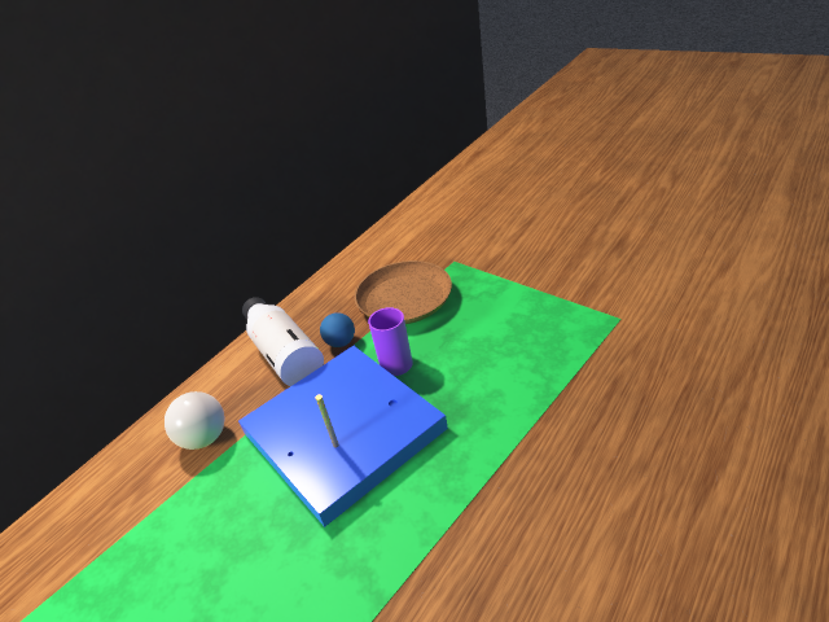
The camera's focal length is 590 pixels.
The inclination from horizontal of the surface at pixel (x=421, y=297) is 0°.
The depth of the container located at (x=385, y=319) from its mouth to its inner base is 2.4in.
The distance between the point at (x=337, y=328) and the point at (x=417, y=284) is 5.5in.
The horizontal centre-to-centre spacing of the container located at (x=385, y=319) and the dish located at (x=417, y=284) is 4.4in.
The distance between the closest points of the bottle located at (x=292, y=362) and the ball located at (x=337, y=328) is 0.6in.
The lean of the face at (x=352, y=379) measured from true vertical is 90°.
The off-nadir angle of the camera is 52°.
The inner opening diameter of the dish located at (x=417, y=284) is 4.6in.
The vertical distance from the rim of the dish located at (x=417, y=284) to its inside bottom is 0.6in.
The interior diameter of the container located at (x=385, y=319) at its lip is 1.3in.
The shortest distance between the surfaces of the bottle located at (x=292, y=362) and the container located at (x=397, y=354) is 2.3in.
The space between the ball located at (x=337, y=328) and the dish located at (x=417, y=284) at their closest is 0.8in.
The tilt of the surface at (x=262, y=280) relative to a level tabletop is 90°.
